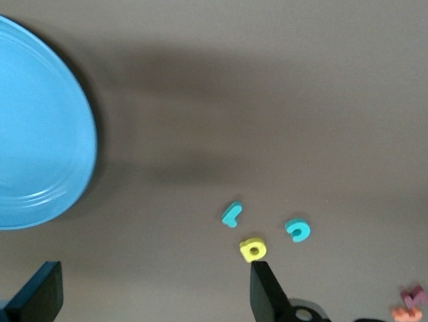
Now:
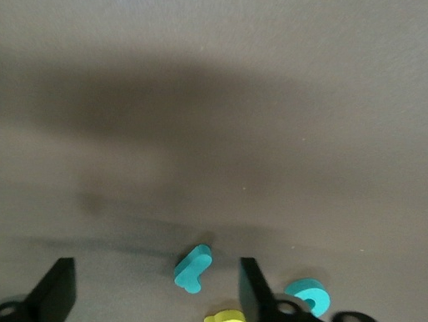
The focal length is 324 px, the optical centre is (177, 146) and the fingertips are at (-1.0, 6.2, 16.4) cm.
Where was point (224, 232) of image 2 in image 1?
[247, 193]
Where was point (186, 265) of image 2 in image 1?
[227, 212]
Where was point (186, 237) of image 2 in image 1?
[226, 197]
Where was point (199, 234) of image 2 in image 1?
[233, 196]
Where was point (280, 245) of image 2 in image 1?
[279, 198]
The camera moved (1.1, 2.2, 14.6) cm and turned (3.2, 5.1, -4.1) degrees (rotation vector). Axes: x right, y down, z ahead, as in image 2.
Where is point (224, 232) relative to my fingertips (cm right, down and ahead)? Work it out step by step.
Match in image 1: (247, 193)
Lens distortion: small
With the camera's turn undone = (247, 193) rotated by (-3.2, -5.1, 4.1) degrees = (214, 215)
Disparity in y = 215 - 232 = -17 px
Pixels from centre = 215 - 146 = 69 px
Depth = (focal length * move down - pixels from centre * move ahead) / disparity = (324 * 2.2 - 69 * 14.6) / (-17) = (712.8 - 1007.4) / (-17) = -294.6 / (-17) = 17.3 cm
Right of the camera = (x - centre x) * depth / focal length = (224 - 177) * 17.3 / 324 = 2.5 cm
Down from the camera = (y - centre y) * depth / focal length = (232 - 146) * 17.3 / 324 = 4.6 cm
From the fingertips = (right, down, depth) - fingertips = (2.5, 4.6, 17.3) - (-1.0, 6.2, 16.4) = (3.5, -1.6, 0.9) cm
Between the fingers? maybe
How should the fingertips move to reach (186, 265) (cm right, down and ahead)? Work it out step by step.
Match in image 1: (227, 212)
Lens distortion: small
With the camera's turn undone = (227, 212) rotated by (-3.2, -5.1, 4.1) degrees = (193, 233)
Disparity in y = 233 - 265 = -32 px
Pixels from centre = 233 - 146 = 87 px
Depth = (focal length * move down - pixels from centre * move ahead) / disparity = (324 * 2.2 - 87 * 14.6) / (-32) = (712.8 - 1270.2) / (-32) = -557.4 / (-32) = 17.4 cm
Right of the camera = (x - centre x) * depth / focal length = (186 - 177) * 17.4 / 324 = 0.5 cm
Down from the camera = (y - centre y) * depth / focal length = (265 - 146) * 17.4 / 324 = 6.4 cm
From the fingertips = (right, down, depth) - fingertips = (0.5, 6.4, 17.4) - (-1.0, 6.2, 16.4) = (1.5, 0.2, 1.0) cm
Between the fingers? maybe
